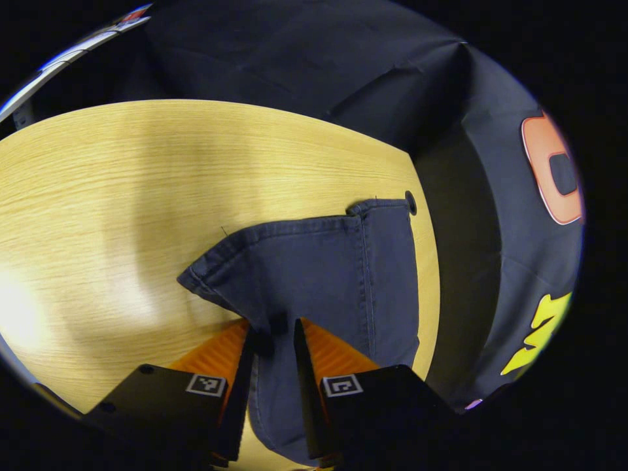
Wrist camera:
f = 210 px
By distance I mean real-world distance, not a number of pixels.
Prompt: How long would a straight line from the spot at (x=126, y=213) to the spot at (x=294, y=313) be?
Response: That's roughly 0.138 metres.

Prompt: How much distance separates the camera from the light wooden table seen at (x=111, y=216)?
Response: Around 0.077 metres.

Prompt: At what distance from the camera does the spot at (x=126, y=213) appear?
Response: Around 0.084 metres.

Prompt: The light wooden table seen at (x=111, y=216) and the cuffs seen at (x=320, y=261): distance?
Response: Straight line: 0.157 metres.

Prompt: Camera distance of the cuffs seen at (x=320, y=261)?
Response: Depth: 0.171 metres.

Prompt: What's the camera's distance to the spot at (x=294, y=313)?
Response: 0.146 metres from the camera.

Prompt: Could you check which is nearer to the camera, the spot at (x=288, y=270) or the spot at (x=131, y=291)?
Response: The spot at (x=131, y=291).

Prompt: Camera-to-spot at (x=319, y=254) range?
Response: I'd estimate 0.172 metres.

